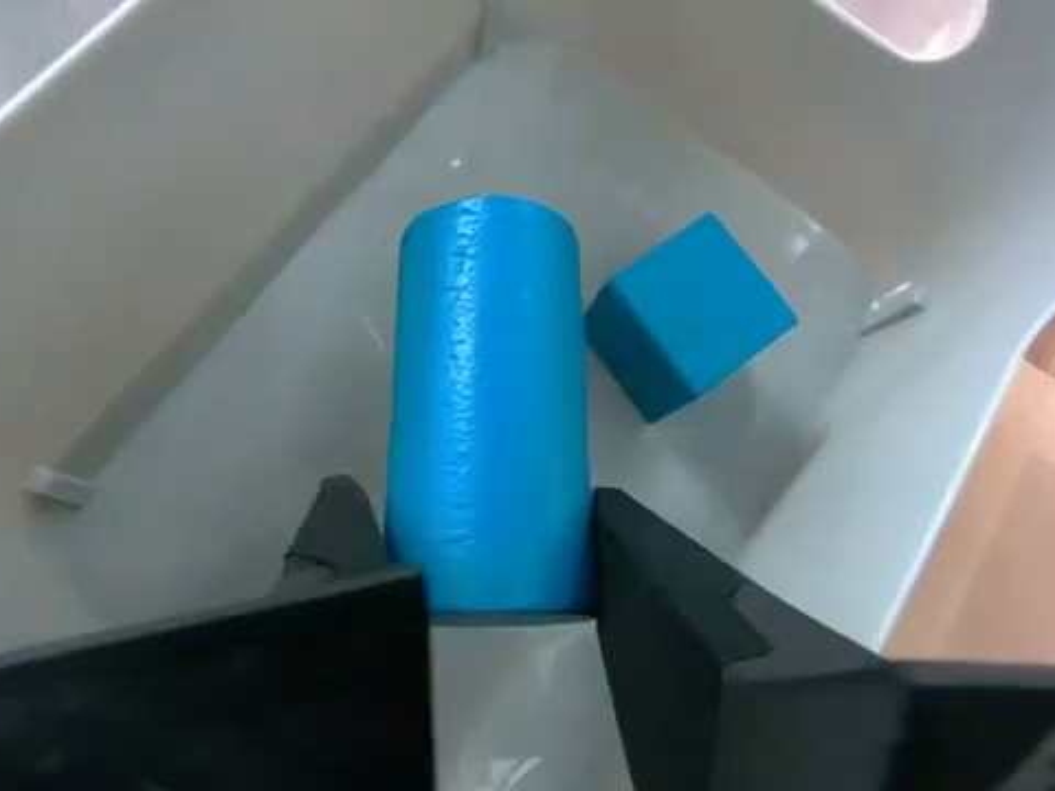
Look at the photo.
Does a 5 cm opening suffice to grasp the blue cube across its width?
yes

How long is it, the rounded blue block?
Around 5.9 cm, longest side.

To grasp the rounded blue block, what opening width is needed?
I'd estimate 2.7 cm.

